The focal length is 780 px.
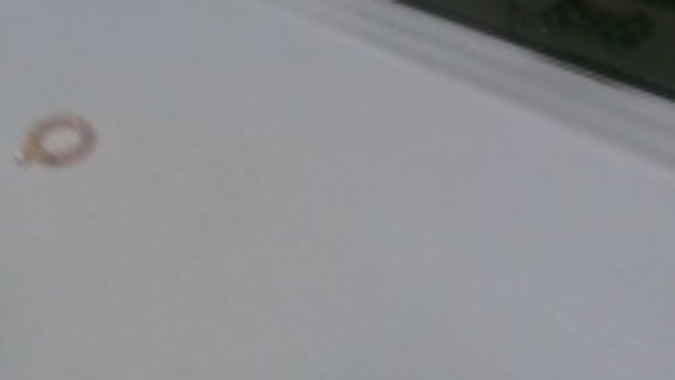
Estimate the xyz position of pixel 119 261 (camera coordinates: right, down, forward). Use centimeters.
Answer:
(-6.3, 2.1, 21.9)

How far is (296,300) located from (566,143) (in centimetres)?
11.3

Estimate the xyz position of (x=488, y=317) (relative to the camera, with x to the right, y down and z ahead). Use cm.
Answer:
(3.8, 3.3, 20.0)

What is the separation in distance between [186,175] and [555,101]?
0.440 feet

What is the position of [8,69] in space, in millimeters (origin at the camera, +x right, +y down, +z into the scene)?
(-136, -50, 315)

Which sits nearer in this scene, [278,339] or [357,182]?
[278,339]

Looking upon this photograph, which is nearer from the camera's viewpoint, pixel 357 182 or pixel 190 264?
pixel 190 264

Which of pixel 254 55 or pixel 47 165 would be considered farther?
pixel 254 55

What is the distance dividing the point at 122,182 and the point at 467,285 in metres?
0.115

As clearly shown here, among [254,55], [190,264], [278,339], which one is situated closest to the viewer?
[278,339]

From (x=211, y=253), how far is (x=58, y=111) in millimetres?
106

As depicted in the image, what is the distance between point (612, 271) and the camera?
0.213m

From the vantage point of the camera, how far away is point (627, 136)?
0.267 m

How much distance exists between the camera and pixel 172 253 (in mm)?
220

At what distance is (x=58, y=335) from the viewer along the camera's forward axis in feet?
0.639

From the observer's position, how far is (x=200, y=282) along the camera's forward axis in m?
0.211

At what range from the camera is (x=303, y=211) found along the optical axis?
9.29 inches

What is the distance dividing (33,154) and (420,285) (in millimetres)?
144

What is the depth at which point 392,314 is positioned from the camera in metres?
0.201

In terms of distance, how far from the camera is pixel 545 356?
18.9 cm

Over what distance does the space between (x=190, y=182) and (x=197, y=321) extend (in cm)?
6.2

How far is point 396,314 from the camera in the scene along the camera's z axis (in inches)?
7.90

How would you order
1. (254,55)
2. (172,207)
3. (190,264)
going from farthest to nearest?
1. (254,55)
2. (172,207)
3. (190,264)
